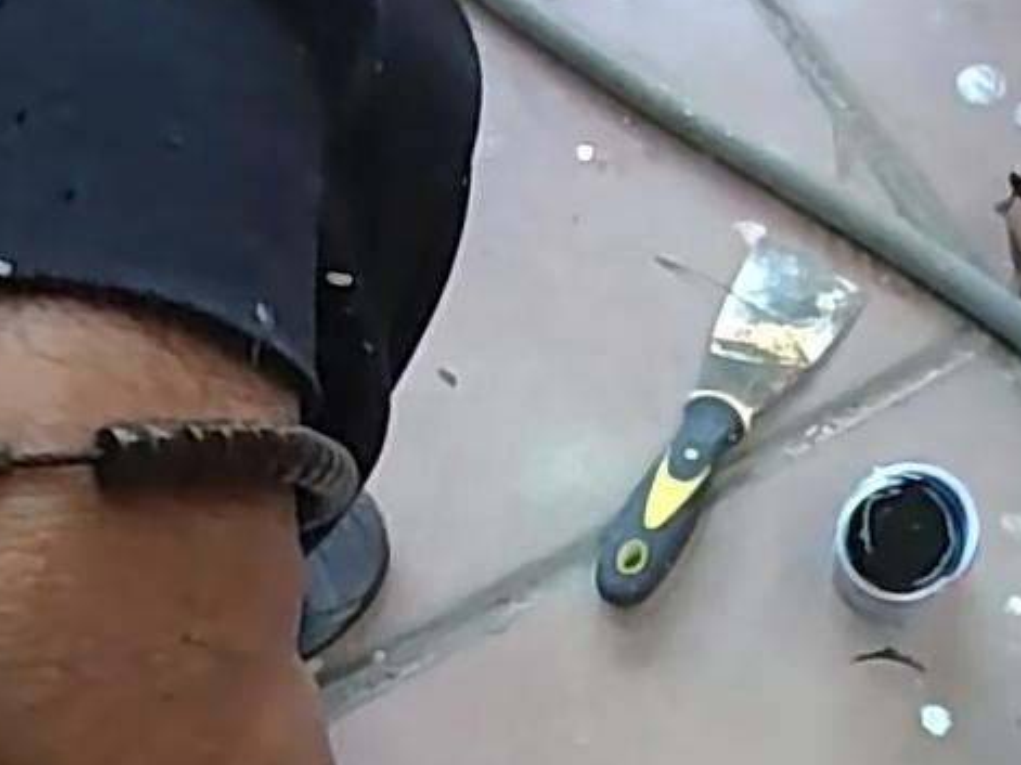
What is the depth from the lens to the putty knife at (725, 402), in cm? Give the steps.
Edge pixels: (816, 260), (612, 603)
Physical span across the view ≈ 18.5 cm
Span in the image = √((816 - 612)² + (603 - 260)²) = 399 px
Focal length ≈ 1400 px
Depth = focal length · physical span / span in the image = 1400 · 18.5 / 399 = 64.9 cm
